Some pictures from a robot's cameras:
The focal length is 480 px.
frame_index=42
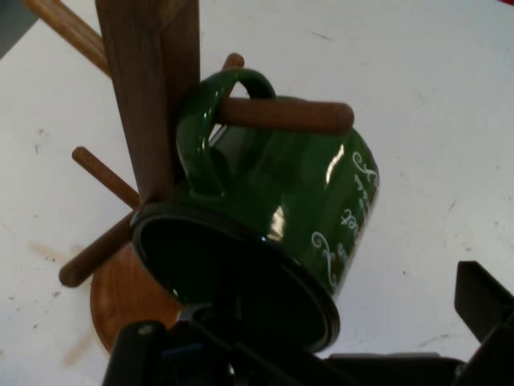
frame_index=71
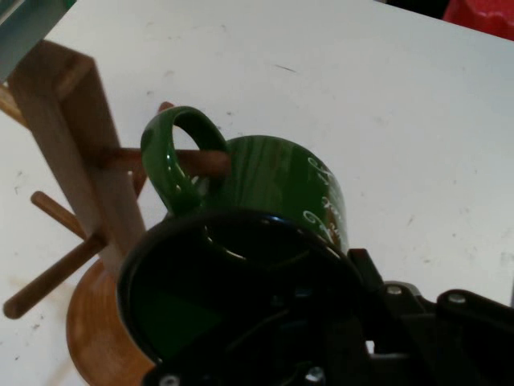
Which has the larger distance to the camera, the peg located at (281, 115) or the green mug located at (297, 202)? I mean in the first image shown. the green mug
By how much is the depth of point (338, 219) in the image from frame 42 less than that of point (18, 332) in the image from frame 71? 253 mm
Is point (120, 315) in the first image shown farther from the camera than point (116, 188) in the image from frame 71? yes
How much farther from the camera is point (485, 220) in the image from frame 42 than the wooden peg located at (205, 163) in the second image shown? 296 mm
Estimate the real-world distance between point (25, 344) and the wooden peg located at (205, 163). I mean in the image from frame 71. roughly 344 mm
